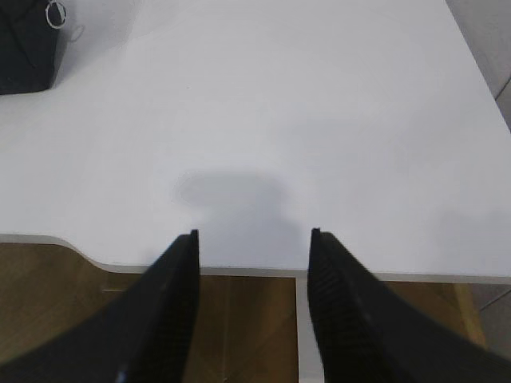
| lateral correction for the bag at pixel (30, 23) (mm; positive means right) | -224 |
| the bag depth along approach from the fingertips (mm) | 345 |
| Wrist-cam up/down from the gripper axis toward the bag | up |
